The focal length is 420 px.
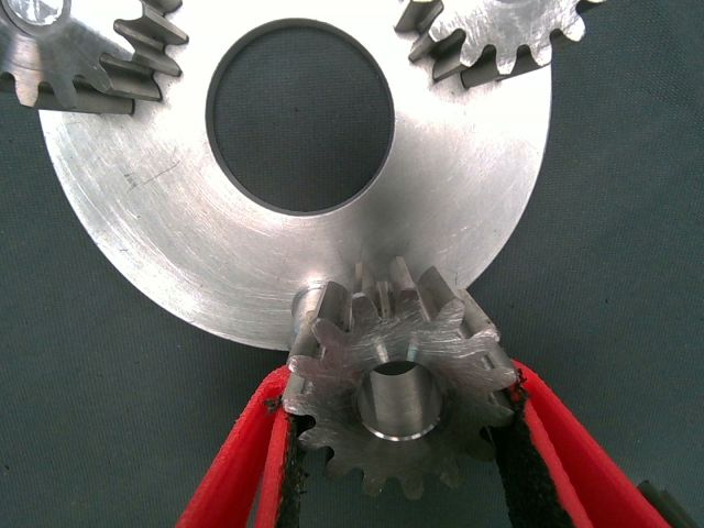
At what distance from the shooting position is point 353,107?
121 mm

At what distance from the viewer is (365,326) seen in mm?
70

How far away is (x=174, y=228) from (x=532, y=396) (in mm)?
102

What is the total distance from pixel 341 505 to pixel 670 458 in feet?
0.423

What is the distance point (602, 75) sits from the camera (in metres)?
0.123

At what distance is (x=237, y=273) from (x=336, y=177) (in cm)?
4.1

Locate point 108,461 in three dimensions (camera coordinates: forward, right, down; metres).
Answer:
(0.152, -0.091, 0.074)

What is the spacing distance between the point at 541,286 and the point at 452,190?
4.8cm

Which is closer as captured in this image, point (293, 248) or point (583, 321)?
point (293, 248)

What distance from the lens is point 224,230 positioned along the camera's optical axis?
12.2cm

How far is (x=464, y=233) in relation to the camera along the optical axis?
126 mm

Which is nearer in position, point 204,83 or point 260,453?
point 260,453

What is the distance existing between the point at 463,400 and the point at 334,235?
0.065 meters

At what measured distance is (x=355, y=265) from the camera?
0.403 feet

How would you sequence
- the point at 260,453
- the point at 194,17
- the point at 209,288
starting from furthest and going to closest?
the point at 209,288, the point at 194,17, the point at 260,453

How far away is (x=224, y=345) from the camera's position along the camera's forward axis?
0.139 metres

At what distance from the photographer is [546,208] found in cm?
13.3

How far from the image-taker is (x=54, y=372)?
5.56 inches

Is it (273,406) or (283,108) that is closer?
(273,406)

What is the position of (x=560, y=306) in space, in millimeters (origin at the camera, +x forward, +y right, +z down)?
(143, 69, 17)

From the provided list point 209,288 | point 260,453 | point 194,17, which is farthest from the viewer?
point 209,288

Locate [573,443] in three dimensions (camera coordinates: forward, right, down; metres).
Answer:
(0.068, 0.035, 0.030)
